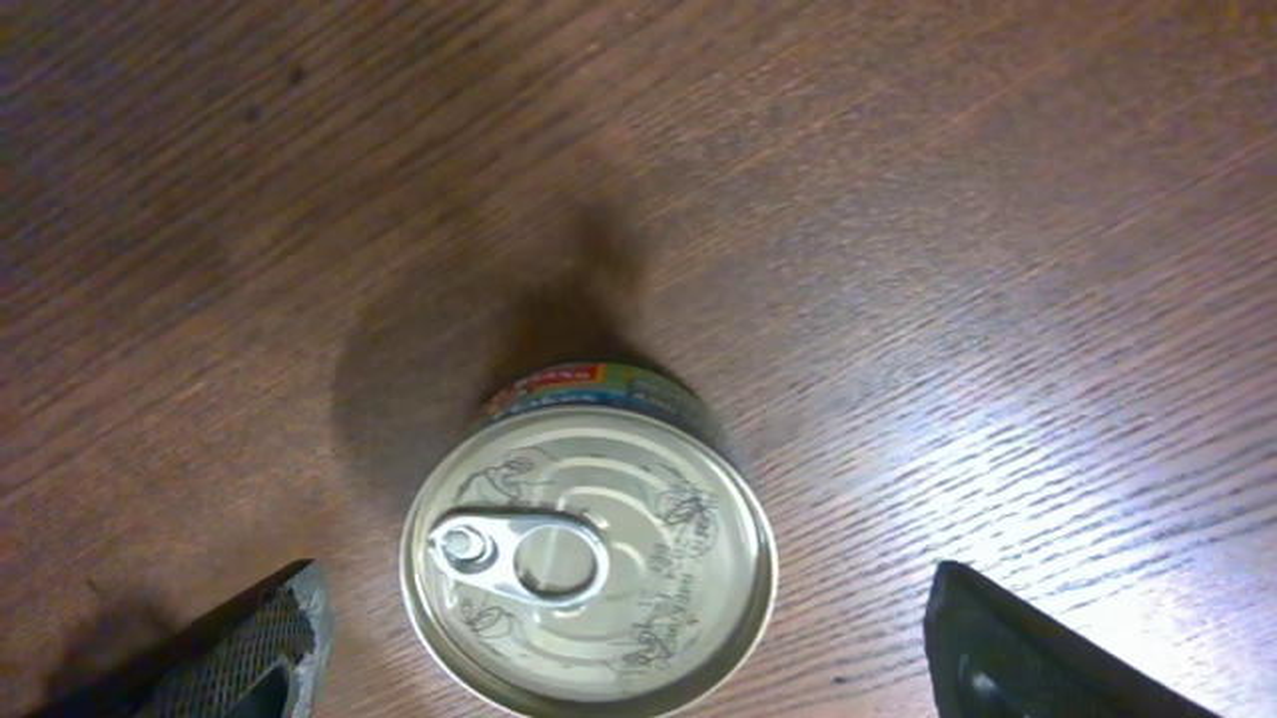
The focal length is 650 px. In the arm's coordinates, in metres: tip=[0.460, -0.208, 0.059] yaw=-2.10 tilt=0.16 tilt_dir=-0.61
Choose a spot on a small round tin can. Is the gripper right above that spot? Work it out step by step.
Small round tin can: pixel (587, 551)
Spot straight below the gripper: (630, 485)
Offset right in the image ≈ -0.009 m
Offset up in the image ≈ -0.014 m
Image right, in the arm's axes = (cos(yaw), sin(yaw)) = (cos(-2.10), sin(-2.10)) = (-0.505, -0.863)
Image up, in the arm's axes = (-sin(yaw), cos(yaw)) = (0.863, -0.505)
Move = offset right * image right + offset up * image up = -0.009 * (-0.505, -0.863) + (-0.014) * (0.863, -0.505) = (-0.008, 0.015) m
Target = tip + move = (0.460, -0.208) + (-0.008, 0.015) = (0.452, -0.193) m
Length of the move = sqrt((-0.008)^2 + 0.015^2) = 0.017 m
Lined up (within 0.02 m)? 0.017 < 0.02, so yes
